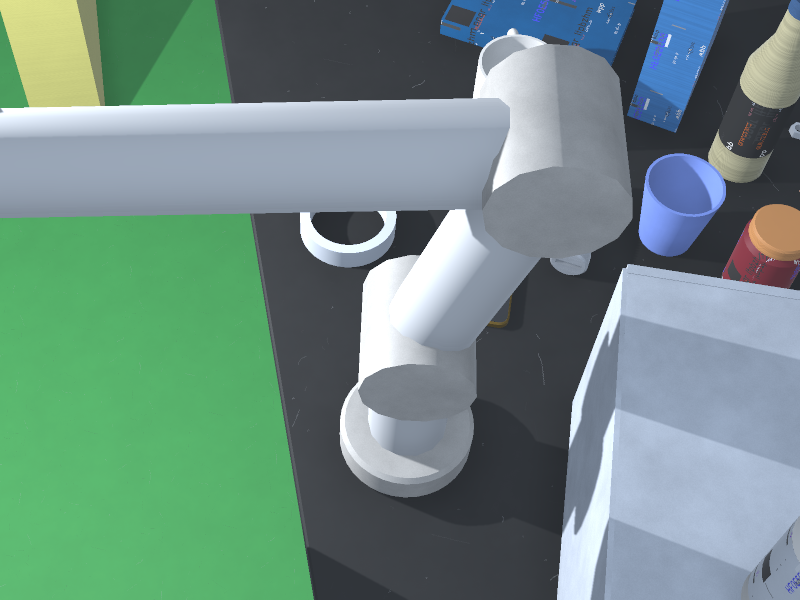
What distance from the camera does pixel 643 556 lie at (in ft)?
2.54

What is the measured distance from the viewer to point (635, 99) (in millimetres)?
1264

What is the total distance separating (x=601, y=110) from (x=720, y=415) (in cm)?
26.5

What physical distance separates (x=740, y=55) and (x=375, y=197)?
31.21 inches

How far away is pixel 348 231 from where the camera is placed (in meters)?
1.18

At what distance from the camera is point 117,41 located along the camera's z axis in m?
2.40

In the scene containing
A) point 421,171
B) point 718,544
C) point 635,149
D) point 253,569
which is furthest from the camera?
point 253,569

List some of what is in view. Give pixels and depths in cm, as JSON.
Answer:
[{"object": "jar", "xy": [767, 248], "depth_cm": 107.6}]

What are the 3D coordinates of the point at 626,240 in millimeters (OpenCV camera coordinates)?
(231, -61, 1193)

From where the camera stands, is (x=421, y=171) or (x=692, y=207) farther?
(x=692, y=207)

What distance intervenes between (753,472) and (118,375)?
1361 millimetres

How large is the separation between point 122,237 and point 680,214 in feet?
4.18

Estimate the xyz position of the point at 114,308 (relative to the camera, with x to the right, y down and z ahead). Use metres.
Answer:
(-0.498, 0.015, 2.041)

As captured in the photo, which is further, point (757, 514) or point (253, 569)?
point (253, 569)

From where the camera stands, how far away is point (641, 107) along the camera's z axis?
1.27 metres

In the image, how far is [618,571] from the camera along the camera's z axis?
76.8 cm

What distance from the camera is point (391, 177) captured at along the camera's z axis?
697 mm

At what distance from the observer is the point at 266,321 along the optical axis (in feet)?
6.71
